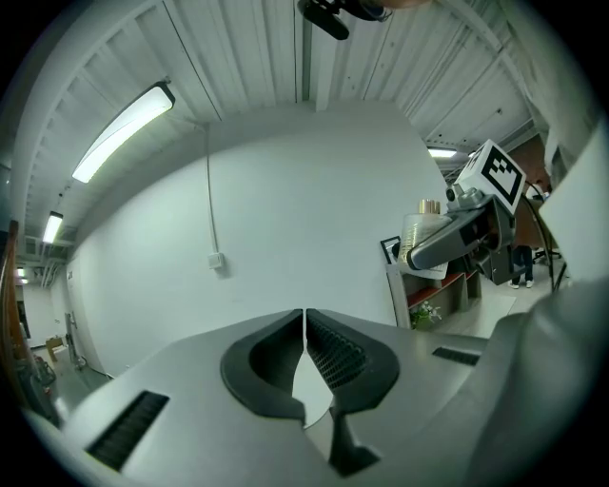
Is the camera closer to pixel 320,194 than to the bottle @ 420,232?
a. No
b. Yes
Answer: a
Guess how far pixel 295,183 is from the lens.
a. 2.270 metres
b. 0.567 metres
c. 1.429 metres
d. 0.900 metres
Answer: d
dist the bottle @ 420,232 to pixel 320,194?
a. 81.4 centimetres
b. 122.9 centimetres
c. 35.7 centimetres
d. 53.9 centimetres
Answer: a
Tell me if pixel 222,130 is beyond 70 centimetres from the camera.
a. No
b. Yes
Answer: b
